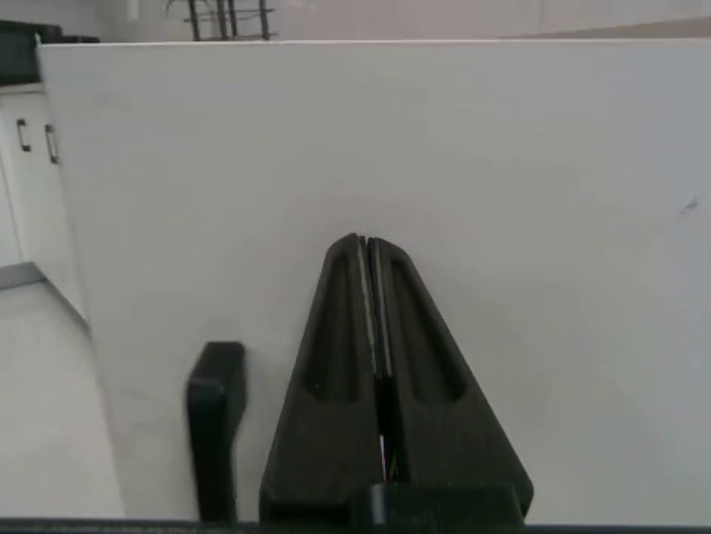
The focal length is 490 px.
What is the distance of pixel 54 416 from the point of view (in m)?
1.292

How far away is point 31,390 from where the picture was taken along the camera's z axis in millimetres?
1409

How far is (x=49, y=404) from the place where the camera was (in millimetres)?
1349

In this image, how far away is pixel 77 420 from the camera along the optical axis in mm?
1274

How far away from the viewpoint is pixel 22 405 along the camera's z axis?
1.337 meters

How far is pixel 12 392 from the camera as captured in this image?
4.611ft

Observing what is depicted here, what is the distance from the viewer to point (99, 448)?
45.37 inches

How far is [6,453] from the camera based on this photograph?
1.130m

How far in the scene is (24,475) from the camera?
1.059 metres
